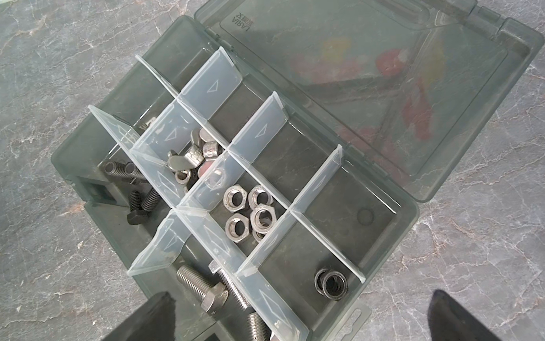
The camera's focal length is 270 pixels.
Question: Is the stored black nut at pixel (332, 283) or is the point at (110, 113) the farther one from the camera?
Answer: the point at (110, 113)

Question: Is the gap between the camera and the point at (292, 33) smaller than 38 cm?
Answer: yes

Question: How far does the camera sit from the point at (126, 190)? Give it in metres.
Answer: about 0.315 m

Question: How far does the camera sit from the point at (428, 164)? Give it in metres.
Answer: about 0.234 m

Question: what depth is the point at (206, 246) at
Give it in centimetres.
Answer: about 21.6 cm

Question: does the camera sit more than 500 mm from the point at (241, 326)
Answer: no

